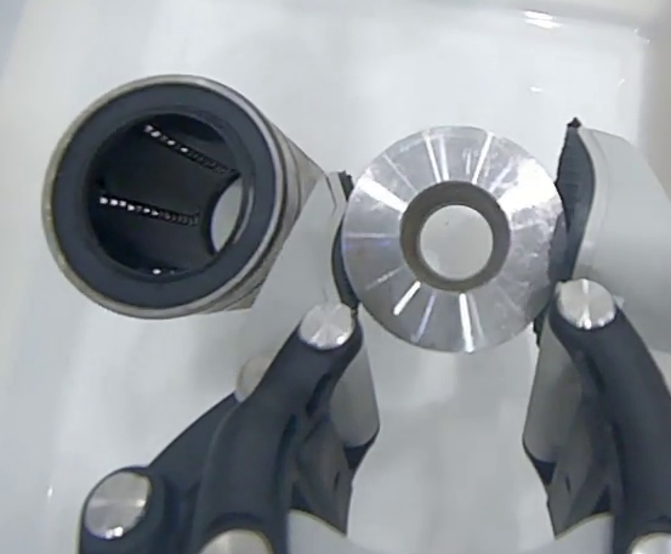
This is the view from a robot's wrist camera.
How far away from the viewer does the black-ringed bearing located at (160,196) sit?
Somewhere near 6.3 inches.
How far away from the viewer does the silver disc located at (451,256) sit?
Somewhere near 4.3 inches.
How far away from the viewer does the point at (314,43) sit?
Somewhere near 7.8 inches.
How far away from the viewer does the point at (176,129) sit?
Somewhere near 5.6 inches.
How far away from the viewer does the point at (134,548) sit?
Somewhere near 3.1 inches.
How far away from the viewer does the point at (20,247) sit?
Somewhere near 8.3 inches.
please estimate depth for the point at (390,369)
It's roughly 7.6 inches from the lens.
Which is nearest the camera out of the point at (387,256) and the point at (151,367)?
That's the point at (387,256).
